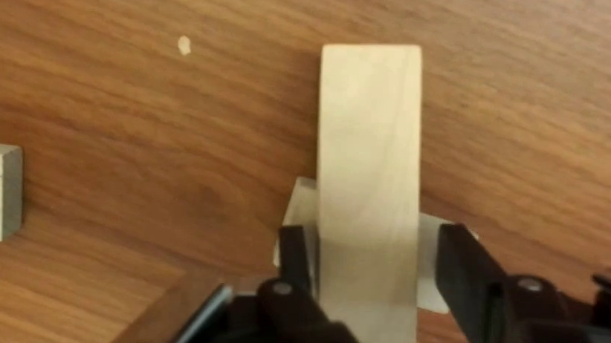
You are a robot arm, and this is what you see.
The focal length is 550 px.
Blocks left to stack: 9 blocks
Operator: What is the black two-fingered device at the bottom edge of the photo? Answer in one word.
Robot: Gripper
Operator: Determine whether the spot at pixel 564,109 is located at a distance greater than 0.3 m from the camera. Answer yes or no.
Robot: No
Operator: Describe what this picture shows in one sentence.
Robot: A black gripper reaches around a long pale wooden block on a brown wood-grain surface, with part of another block visible at the left edge.
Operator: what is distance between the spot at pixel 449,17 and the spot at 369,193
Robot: 0.064 m
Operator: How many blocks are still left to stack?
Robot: There are 9 blocks left to stack.
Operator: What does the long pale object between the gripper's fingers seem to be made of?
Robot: It seems to be made of light-coloured wood.
